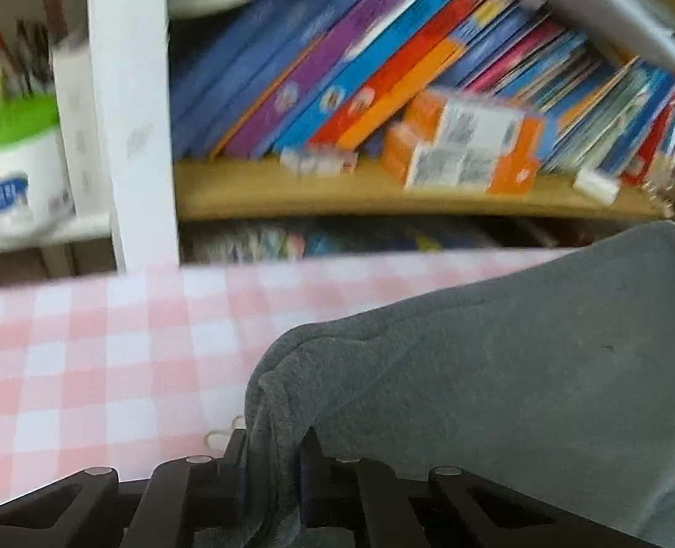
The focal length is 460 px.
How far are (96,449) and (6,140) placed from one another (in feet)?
0.78

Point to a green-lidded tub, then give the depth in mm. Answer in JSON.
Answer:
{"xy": [18, 174], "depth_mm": 280}

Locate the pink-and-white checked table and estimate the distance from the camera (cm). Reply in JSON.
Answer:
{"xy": [49, 370], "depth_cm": 22.2}

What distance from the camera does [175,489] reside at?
0.259ft

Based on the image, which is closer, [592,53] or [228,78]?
[228,78]

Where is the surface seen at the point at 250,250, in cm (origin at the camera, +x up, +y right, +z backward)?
(2.1, -7.4, -38.9)

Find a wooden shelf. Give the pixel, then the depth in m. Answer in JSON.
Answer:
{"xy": [370, 192], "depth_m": 0.365}

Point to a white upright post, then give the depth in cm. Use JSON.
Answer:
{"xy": [128, 86], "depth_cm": 23.0}

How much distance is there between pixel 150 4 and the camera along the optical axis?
206mm

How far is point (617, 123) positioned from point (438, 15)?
302 millimetres

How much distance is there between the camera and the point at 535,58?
39.7cm

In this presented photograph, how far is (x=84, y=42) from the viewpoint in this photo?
26.7 centimetres

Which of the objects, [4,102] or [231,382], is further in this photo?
[4,102]

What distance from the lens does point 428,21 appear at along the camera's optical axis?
0.35 metres

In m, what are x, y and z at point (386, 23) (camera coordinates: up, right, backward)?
(0.207, 0.045, -0.341)

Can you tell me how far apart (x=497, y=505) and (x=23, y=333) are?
0.28 metres

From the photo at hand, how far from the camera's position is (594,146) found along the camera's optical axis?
1.629 ft

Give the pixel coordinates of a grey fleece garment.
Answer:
[512, 359]

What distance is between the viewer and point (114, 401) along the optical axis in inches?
8.49

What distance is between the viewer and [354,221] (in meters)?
0.46

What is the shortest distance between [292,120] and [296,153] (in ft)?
0.10

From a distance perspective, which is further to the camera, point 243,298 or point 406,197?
point 406,197
